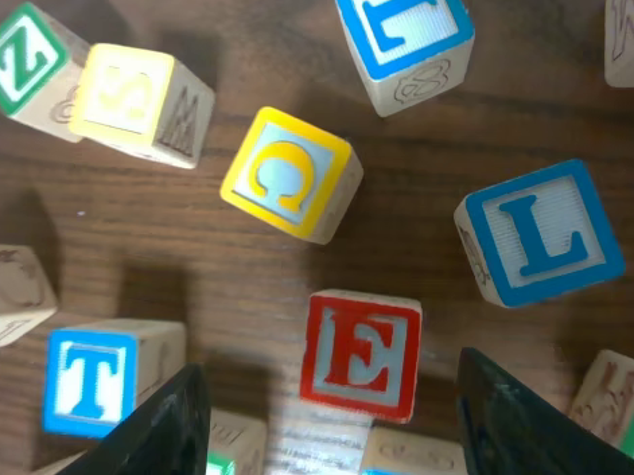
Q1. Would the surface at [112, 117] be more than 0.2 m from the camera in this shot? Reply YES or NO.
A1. NO.

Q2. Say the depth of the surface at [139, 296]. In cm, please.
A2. 16.1 cm from the camera.

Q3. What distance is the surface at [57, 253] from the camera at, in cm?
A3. 17.0 cm, roughly.

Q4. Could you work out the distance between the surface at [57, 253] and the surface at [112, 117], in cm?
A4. Straight line: 6.8 cm.

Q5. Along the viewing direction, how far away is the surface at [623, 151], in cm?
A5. Around 13.2 cm.

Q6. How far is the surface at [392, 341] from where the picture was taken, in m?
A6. I'd say 0.112 m.

